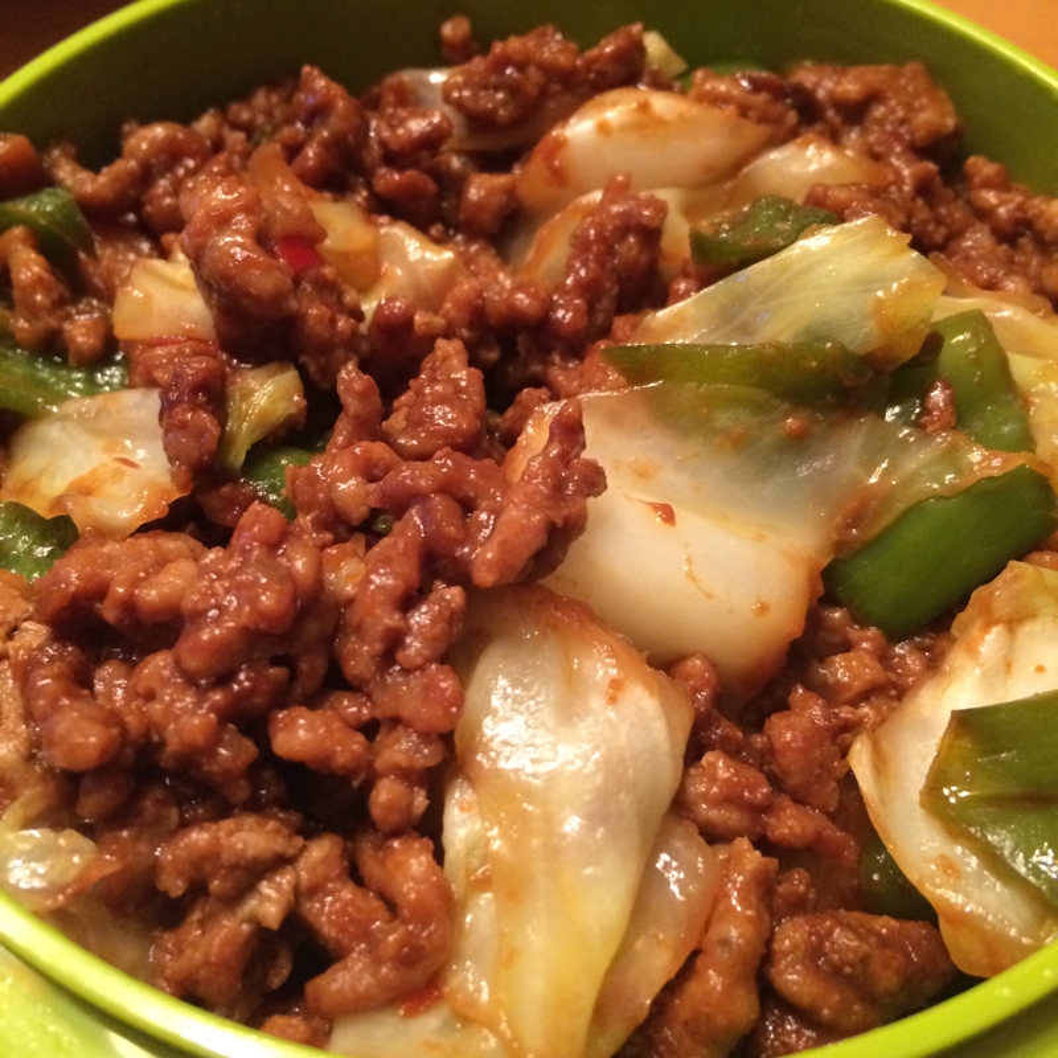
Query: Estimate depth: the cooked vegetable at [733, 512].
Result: roughly 6.7 inches
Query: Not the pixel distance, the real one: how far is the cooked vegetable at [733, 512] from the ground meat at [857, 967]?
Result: roughly 1.8 inches
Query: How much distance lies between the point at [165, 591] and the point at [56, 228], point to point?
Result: roughly 2.4 inches
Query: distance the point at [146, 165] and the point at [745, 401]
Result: roughly 3.1 inches
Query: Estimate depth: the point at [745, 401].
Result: roughly 6.7 inches
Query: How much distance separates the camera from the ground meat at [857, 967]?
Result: roughly 5.9 inches
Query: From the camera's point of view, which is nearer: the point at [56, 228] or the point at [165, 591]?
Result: the point at [165, 591]
